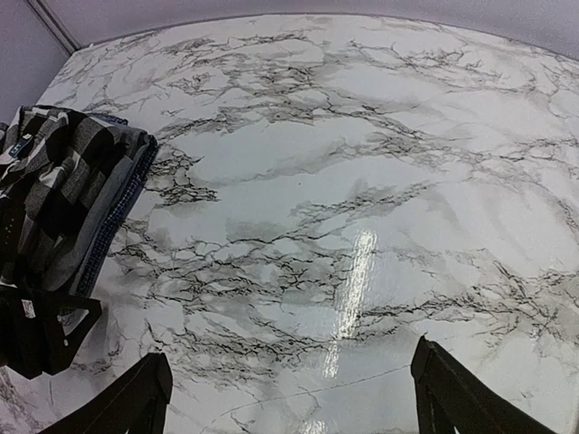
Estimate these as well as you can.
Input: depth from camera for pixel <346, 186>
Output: 10.6 inches
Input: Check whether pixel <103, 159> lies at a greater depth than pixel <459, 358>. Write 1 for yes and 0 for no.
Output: 1
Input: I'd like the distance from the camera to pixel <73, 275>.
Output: 10.2 inches
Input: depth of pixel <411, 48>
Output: 13.0 inches
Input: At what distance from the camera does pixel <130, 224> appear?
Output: 11.9 inches
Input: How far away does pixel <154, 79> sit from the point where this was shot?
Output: 16.0 inches
